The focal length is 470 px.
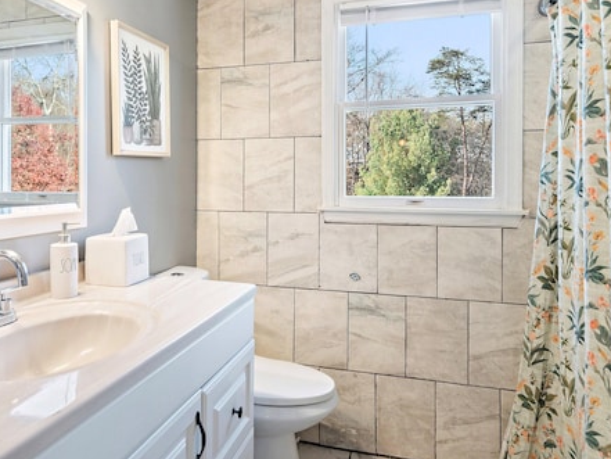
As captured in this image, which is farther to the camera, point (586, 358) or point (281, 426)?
point (281, 426)

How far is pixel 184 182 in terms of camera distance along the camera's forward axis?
2226mm

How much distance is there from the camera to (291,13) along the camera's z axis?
2.17 m

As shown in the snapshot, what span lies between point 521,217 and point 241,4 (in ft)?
5.28

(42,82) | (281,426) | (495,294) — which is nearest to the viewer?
(42,82)

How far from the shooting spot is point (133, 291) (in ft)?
4.65

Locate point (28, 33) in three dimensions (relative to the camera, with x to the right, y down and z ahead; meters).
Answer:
(-0.81, -0.57, 1.26)

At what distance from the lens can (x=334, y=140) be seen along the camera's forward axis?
2189 mm

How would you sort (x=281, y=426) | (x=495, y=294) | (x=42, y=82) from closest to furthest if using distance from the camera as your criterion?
(x=42, y=82) → (x=281, y=426) → (x=495, y=294)

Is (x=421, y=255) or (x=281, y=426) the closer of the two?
(x=281, y=426)

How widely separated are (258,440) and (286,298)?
0.67m

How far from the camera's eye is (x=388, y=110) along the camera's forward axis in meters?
2.21

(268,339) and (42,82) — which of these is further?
(268,339)

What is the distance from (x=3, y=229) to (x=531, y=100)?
200cm

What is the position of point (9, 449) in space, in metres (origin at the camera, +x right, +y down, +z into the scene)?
(-0.39, 0.29, 0.59)

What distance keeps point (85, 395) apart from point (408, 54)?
6.48ft

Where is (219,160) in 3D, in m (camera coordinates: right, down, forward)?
(-0.44, -0.35, 2.31)

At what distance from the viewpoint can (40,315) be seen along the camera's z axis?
115 cm

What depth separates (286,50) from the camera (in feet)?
7.19

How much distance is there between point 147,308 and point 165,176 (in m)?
0.94

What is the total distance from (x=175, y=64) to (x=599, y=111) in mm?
1657

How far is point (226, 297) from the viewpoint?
1.39 meters

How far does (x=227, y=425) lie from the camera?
1367mm
